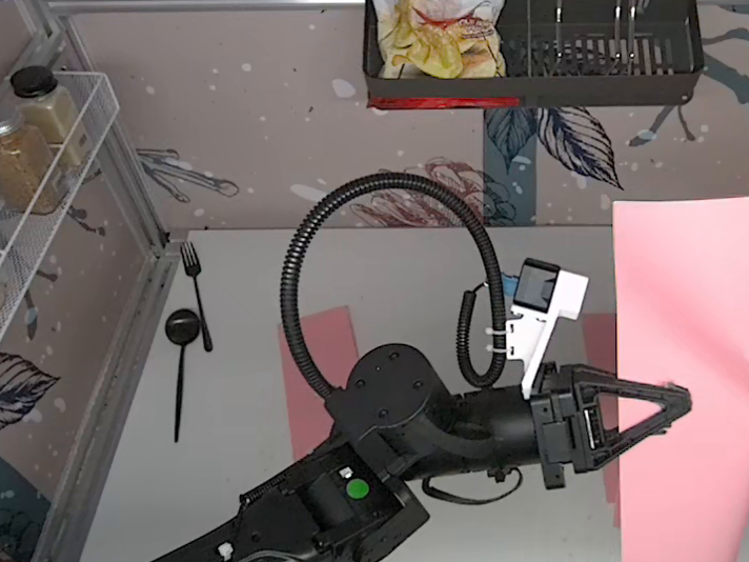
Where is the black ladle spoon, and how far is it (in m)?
(183, 327), 1.109 m
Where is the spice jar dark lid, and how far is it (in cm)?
(51, 115), 82.3 cm
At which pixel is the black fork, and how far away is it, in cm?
(194, 266), 118.9 cm
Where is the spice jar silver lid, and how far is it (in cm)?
(19, 160), 76.6 cm
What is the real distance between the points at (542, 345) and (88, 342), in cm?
90.1
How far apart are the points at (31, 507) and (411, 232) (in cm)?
65.3
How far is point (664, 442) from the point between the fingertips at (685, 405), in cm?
3.0
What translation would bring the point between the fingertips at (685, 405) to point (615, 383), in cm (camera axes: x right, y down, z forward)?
-4.9, -1.6, -0.7
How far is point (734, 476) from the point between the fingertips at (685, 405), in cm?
6.3
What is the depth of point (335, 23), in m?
1.02
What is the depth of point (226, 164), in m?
1.18
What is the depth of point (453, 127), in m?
1.16
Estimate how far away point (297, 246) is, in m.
0.44
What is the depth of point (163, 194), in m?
1.22
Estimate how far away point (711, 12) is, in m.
1.02
